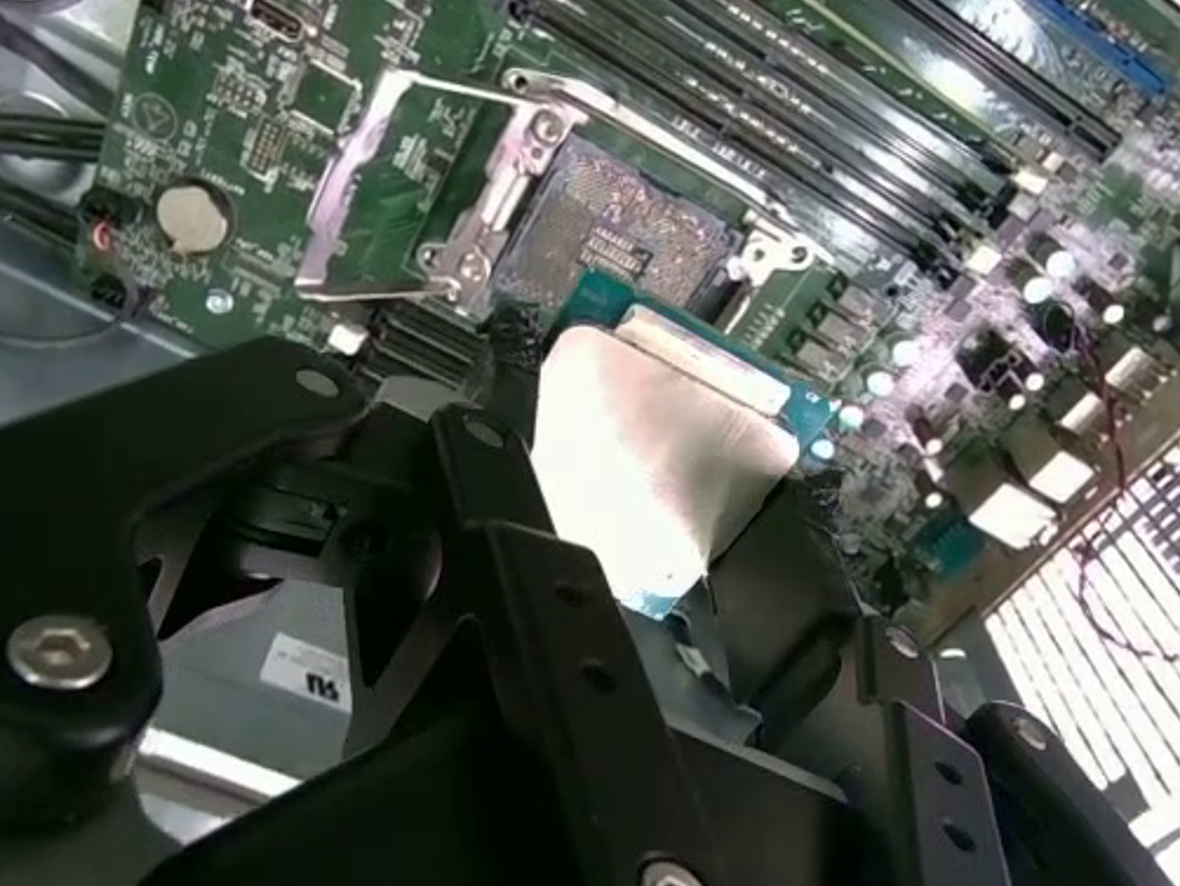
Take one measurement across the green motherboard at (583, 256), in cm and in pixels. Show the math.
True size ~ 32.7 cm
Opposite edges: (83, 256), (1169, 256)
Apparent size = 1169 - 83 = 1086 px
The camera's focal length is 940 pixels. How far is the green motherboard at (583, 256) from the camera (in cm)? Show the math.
Depth = focal length * true size / apparent size = 940 * 32.7 / 1086 = 28.3 cm
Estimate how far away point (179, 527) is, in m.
0.085
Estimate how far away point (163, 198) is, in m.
0.267
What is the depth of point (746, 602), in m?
0.147
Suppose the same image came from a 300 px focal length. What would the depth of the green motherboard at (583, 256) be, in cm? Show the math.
Depth = focal length * true size / apparent size = 300 * 32.7 / 1086 = 9.0 cm
